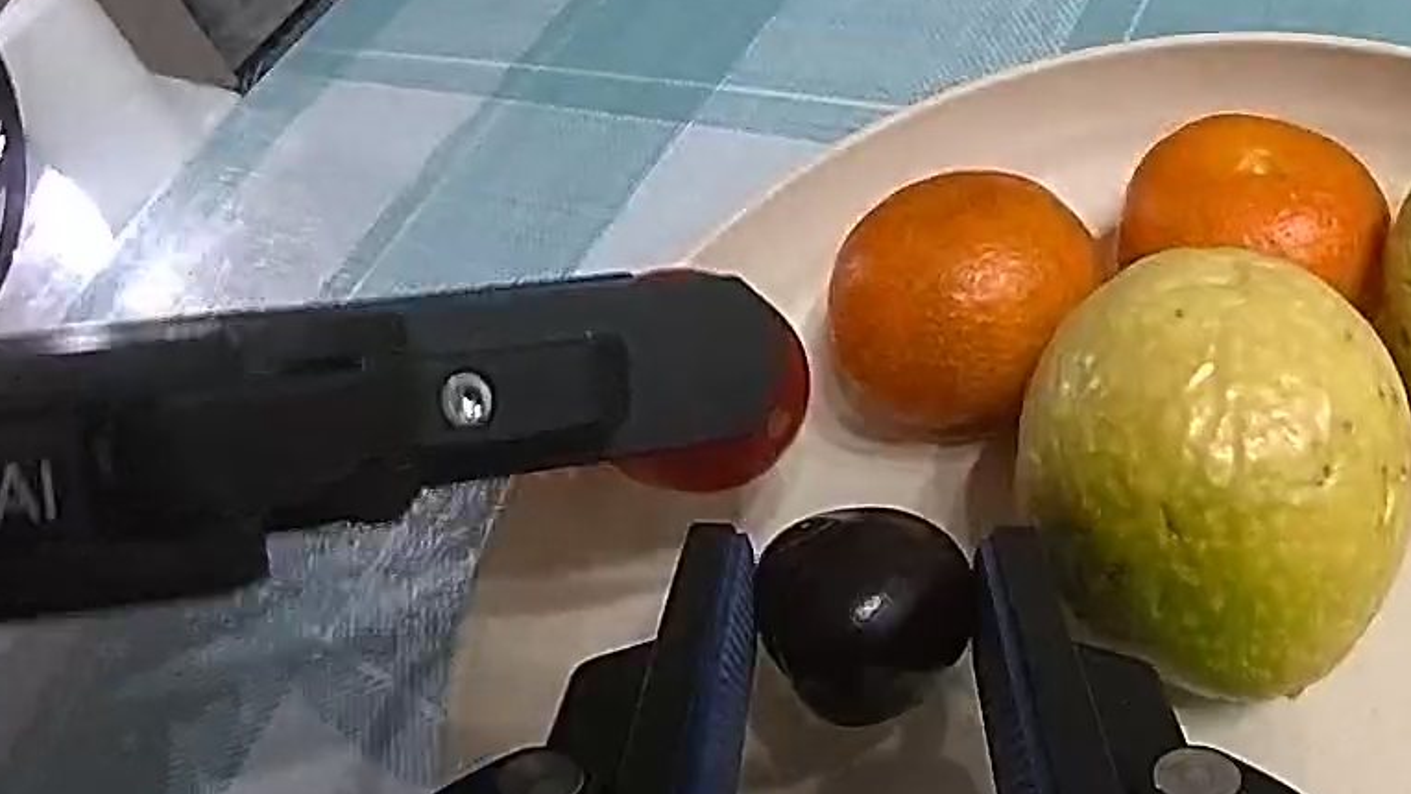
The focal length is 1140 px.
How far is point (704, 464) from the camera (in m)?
0.148
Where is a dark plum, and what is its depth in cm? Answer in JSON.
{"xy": [867, 612], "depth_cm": 11.6}
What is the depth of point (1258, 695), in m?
0.117
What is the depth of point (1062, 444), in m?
0.121
